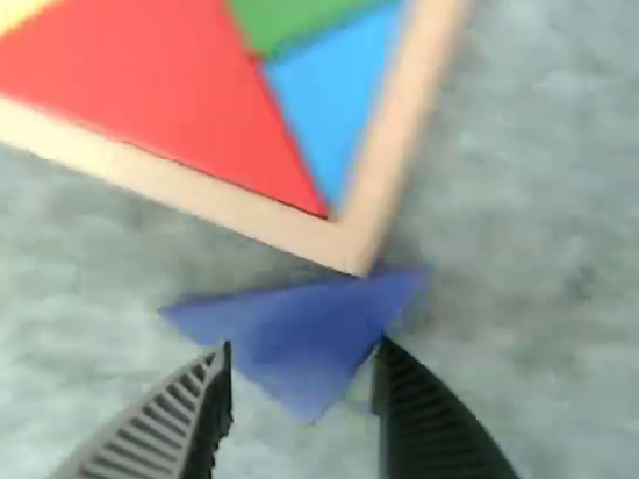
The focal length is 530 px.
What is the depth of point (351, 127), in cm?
11.1
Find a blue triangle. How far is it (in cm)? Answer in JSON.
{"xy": [302, 340], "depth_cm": 11.9}
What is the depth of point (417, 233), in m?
0.118
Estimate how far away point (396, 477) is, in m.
0.084
